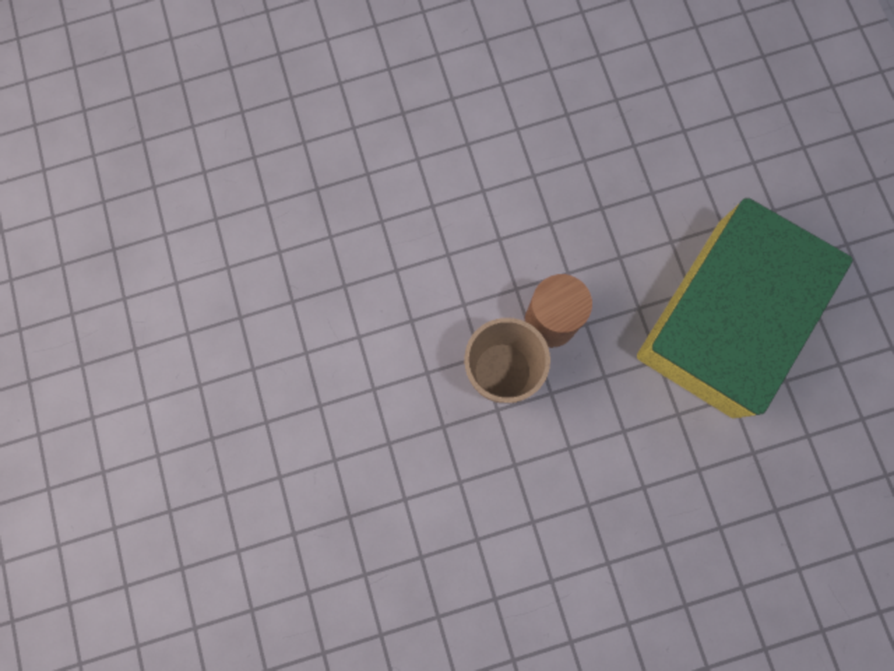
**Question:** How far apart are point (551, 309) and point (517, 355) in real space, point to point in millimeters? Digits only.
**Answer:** 52

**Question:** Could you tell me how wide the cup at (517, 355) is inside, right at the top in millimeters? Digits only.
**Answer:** 41

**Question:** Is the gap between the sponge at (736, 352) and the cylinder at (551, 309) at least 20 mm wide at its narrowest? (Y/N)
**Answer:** Y

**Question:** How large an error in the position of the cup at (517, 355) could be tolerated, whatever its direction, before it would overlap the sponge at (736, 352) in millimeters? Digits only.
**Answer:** 59

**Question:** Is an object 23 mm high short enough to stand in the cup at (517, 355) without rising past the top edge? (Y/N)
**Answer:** Y

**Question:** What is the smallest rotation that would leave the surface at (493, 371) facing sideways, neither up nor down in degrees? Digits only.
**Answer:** 90

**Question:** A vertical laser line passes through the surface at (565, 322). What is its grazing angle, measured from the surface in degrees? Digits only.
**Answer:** 90

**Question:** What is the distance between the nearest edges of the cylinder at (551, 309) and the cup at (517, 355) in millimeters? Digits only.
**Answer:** 4

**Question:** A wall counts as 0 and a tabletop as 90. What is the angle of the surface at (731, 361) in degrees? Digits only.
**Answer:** 90

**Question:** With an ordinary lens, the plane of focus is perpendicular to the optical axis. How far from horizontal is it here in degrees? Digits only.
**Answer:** 11

